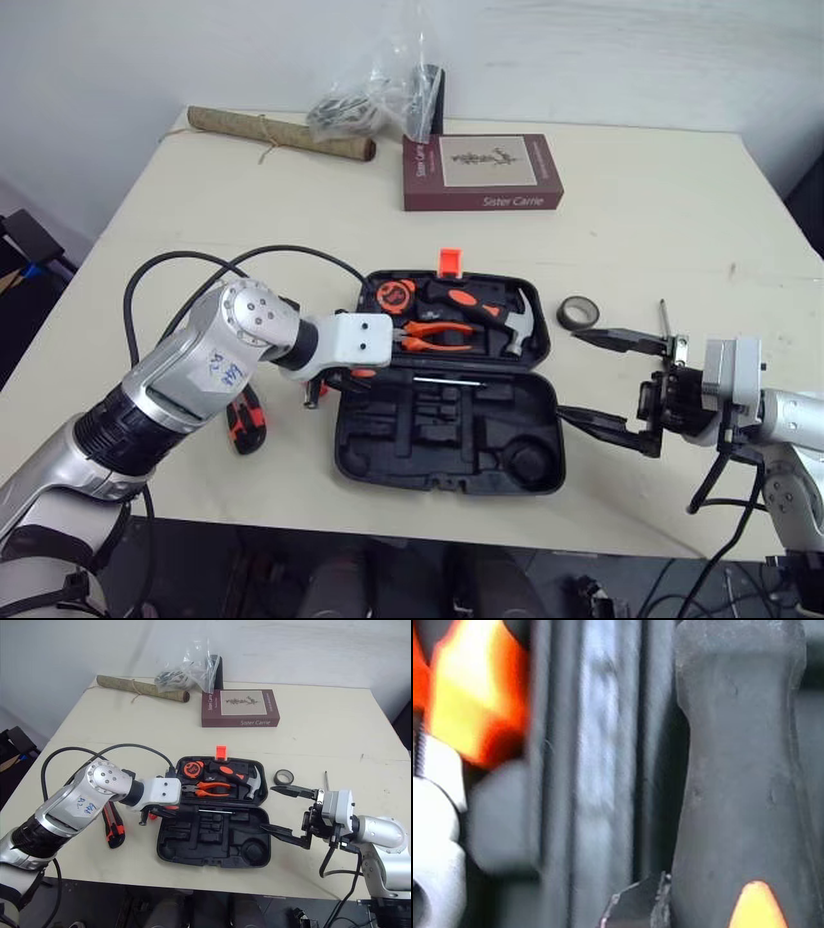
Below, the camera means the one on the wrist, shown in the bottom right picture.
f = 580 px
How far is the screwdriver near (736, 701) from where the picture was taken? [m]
0.089 m or so.
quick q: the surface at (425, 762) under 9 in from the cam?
Yes
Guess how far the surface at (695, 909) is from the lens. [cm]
Looks like 7.4 cm.
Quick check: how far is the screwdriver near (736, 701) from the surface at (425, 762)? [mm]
I get 88 mm.
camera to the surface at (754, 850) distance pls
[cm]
Close to 7.4 cm.
